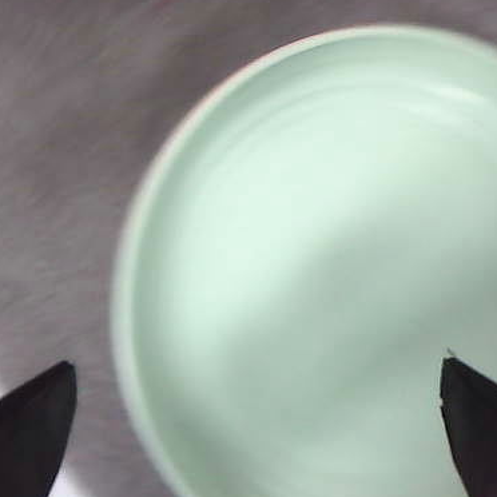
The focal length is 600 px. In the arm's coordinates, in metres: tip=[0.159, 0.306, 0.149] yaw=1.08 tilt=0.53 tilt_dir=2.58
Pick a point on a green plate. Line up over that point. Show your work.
Green plate: at (382, 223)
Spot straight below the gripper: (246, 356)
Offset right in the image ~ 0.056 m
Offset up in the image ~ 0.056 m
Image right, in the arm's axes = (cos(yaw), sin(yaw)) = (cos(1.08), sin(1.08)) = (0.471, 0.882)
Image up, in the arm's axes = (-sin(yaw), cos(yaw)) = (-0.882, 0.471)
Move = offset right * image right + offset up * image up = 0.056 * (0.471, 0.882) + 0.056 * (-0.882, 0.471) = (-0.023, 0.076) m
New position = tip + move = (0.159, 0.306) + (-0.023, 0.076) = (0.136, 0.382) m
Length of the move = sqrt((-0.023)**2 + 0.076**2) = 0.079 m
Lined up before the move (within 0.02 m)? 0.079 >= 0.02, so no
